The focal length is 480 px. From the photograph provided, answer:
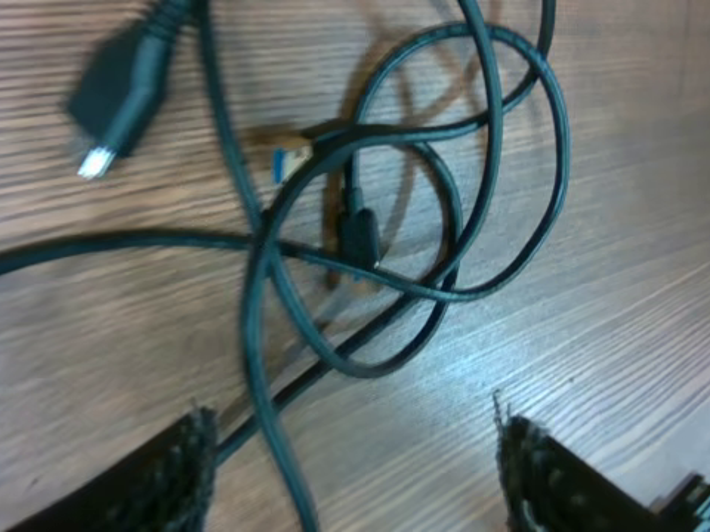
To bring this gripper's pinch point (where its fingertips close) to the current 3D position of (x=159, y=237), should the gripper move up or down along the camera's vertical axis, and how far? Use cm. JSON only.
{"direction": "up", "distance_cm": 4.3}

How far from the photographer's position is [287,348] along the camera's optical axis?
18.5 cm

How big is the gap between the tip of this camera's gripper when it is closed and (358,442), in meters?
0.126

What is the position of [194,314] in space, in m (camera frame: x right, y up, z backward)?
(-0.054, -0.016, -0.163)

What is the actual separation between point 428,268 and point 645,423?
0.273 meters

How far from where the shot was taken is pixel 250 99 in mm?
160

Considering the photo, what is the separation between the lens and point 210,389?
0.563 feet

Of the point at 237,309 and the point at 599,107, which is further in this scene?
the point at 599,107

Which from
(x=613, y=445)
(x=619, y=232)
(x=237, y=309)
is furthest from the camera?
(x=613, y=445)

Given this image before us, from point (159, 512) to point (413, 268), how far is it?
15.4 centimetres

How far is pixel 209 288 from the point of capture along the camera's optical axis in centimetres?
16.4

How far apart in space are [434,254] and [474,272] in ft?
0.092

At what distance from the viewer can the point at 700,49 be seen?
30.4 cm

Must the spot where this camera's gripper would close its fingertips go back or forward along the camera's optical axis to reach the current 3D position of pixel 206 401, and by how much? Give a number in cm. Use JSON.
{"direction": "forward", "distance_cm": 7.7}

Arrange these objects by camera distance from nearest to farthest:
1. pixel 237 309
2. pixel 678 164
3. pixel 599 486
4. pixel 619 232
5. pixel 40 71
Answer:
pixel 599 486
pixel 40 71
pixel 237 309
pixel 619 232
pixel 678 164

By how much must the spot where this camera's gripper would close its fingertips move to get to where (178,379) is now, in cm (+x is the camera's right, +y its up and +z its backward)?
(-6.2, -0.5, -6.9)

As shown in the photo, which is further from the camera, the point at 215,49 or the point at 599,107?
the point at 599,107

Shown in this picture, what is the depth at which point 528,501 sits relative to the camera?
3.18 inches

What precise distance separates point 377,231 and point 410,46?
0.238 ft

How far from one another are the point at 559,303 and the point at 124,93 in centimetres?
24.1

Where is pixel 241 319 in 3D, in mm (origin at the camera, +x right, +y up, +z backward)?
(-40, -19, -170)

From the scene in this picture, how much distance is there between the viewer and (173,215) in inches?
6.05

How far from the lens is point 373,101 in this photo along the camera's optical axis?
0.604ft

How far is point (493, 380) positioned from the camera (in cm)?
25.4

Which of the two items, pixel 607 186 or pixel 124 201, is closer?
pixel 124 201

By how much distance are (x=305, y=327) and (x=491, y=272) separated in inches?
4.37

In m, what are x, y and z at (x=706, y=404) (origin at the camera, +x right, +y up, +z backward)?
(0.321, -0.126, -0.426)
